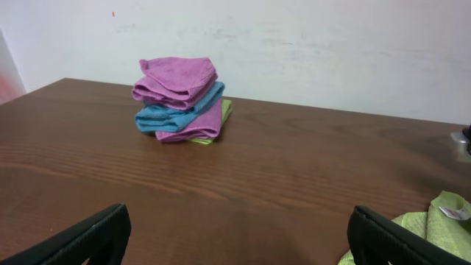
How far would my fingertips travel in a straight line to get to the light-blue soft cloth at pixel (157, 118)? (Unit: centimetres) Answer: Something like 34.3cm.
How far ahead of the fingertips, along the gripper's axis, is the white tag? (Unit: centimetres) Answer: 16.7cm more.
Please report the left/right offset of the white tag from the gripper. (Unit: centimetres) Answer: Roughly 29.9cm right.
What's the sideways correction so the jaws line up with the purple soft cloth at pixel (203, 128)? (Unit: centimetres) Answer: 5.7cm left or so.
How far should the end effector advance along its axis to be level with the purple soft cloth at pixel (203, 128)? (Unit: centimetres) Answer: It's 29.9cm.
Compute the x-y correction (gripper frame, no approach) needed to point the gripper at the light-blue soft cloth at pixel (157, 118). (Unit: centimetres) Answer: It's 13.4cm left and 8.4cm down in the gripper's frame.
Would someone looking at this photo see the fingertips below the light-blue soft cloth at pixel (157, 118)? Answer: Yes.
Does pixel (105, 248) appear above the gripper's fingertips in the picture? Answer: No.
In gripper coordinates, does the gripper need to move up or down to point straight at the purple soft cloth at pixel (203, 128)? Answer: To aim directly at the purple soft cloth at pixel (203, 128), the end effector must shift, in its own frame, down.
